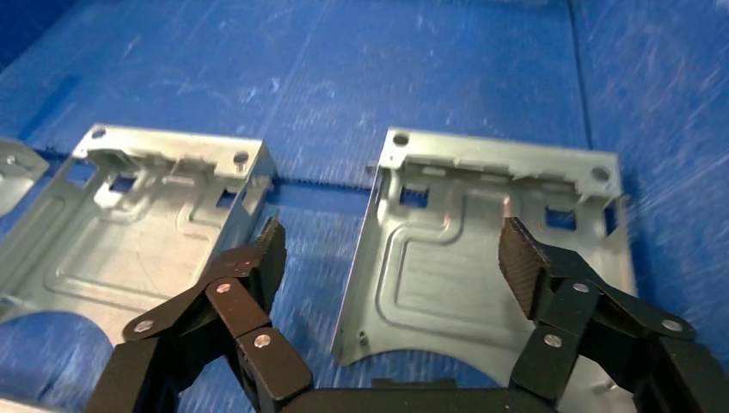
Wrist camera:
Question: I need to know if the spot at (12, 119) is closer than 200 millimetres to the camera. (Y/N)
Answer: N.

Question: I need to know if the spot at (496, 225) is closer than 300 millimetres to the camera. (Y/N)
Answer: Y.

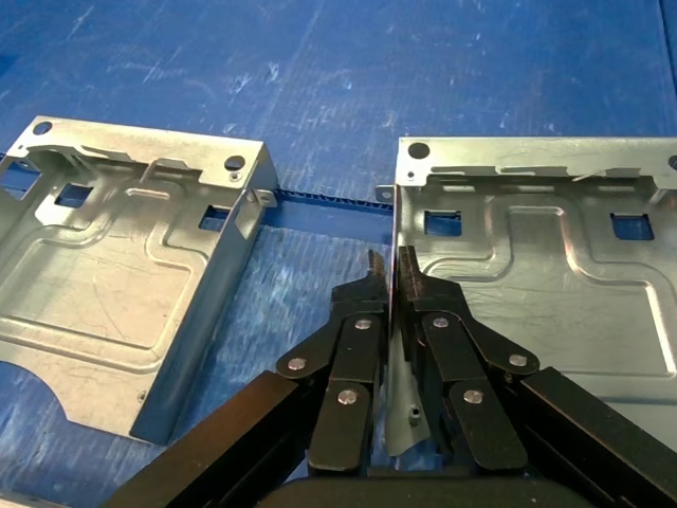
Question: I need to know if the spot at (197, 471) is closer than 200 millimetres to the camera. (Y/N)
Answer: Y.

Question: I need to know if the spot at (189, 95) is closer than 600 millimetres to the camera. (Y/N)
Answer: Y.

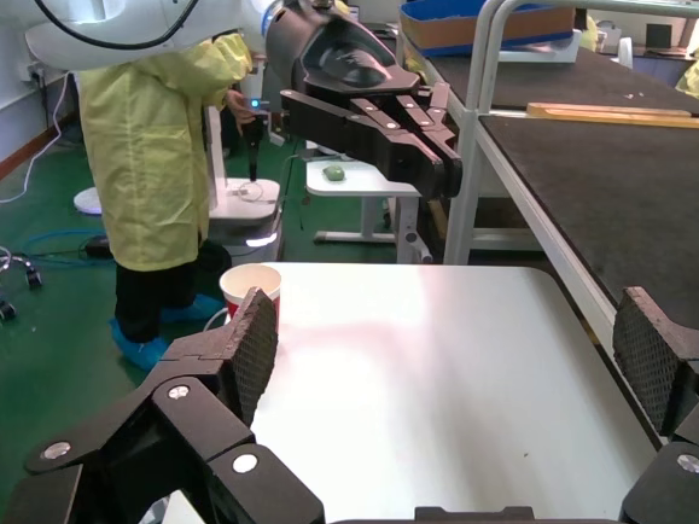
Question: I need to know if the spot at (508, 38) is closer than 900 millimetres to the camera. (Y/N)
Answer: N.

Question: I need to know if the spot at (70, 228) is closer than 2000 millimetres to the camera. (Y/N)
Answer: N.

